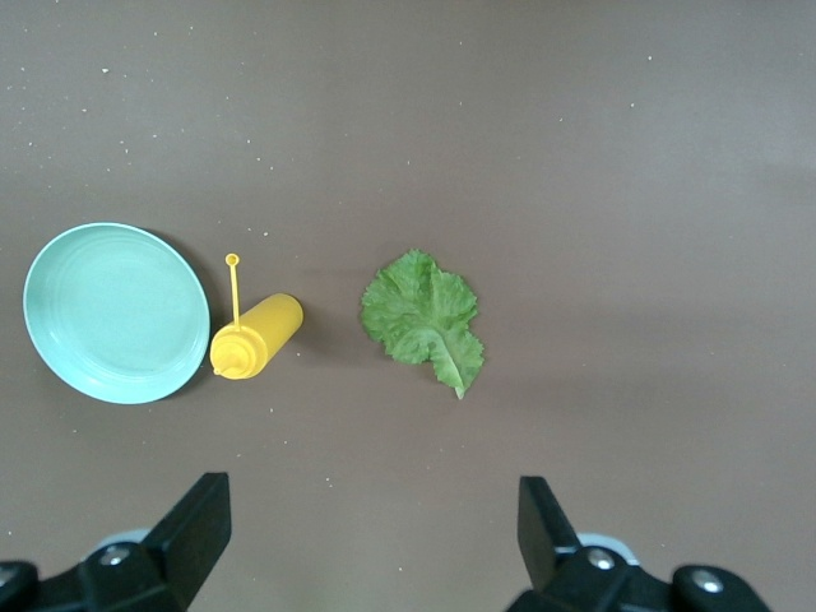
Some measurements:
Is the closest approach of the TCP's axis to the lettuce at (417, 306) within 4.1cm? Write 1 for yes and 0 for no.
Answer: 1
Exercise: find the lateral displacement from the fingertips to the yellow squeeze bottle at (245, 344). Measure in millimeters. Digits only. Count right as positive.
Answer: -121
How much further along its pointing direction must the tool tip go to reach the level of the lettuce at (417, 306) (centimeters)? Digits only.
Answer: 37.3
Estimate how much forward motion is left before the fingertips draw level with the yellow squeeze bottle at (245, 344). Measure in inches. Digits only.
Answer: 9.4
